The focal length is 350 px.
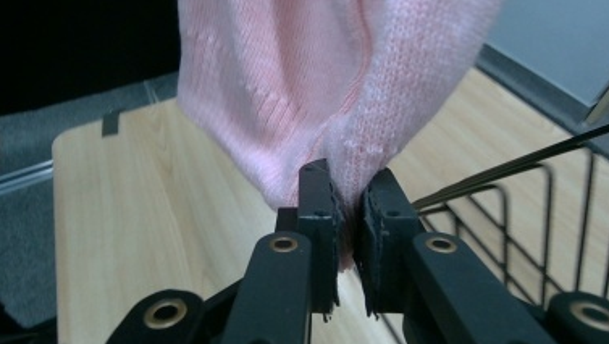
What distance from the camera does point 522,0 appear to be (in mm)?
1300

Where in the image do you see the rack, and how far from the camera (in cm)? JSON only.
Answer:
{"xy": [553, 207], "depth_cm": 36.9}

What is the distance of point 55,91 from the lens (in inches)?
51.65

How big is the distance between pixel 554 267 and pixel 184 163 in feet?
1.336

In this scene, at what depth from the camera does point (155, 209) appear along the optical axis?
387 mm

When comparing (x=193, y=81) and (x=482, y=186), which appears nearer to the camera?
(x=193, y=81)

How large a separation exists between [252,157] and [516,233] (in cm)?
31.3

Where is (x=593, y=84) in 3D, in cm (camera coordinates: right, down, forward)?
(101.9, -30.7, 119.8)

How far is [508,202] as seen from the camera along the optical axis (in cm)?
37.4

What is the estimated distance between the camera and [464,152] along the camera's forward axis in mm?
424

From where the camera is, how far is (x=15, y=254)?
3.380 ft

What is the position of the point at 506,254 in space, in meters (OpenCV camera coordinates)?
(0.191, 0.078, 0.327)

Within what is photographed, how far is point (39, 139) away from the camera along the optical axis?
133.9 cm

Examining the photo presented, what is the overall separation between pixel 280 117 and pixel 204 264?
24.1cm

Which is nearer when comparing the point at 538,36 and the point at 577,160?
the point at 577,160

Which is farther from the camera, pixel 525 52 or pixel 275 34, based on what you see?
pixel 525 52

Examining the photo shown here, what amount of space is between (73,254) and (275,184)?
1.032 feet

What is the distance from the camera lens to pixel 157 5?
1.292 meters
